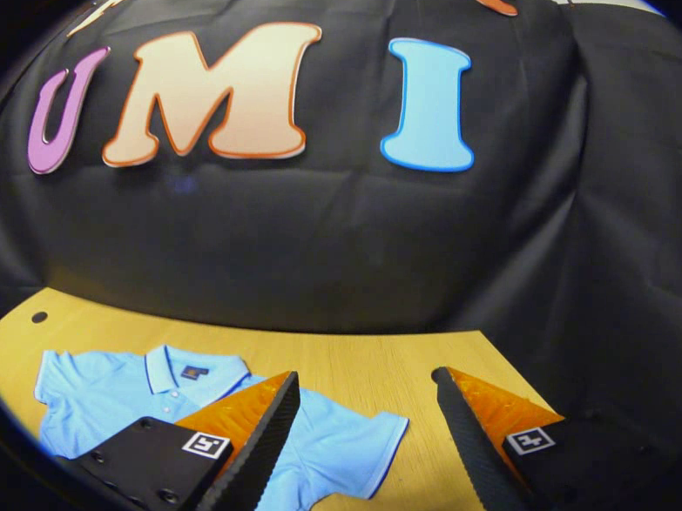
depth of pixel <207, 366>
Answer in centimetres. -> Estimated at 36.2 cm.
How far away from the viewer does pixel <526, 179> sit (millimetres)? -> 459 mm, roughly.
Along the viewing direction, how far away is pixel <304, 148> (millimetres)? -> I'd estimate 382 mm.
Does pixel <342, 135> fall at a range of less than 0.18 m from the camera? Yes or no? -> No.
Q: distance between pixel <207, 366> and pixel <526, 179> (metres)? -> It comes to 0.699 m.
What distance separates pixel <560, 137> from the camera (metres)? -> About 0.447 m from the camera.
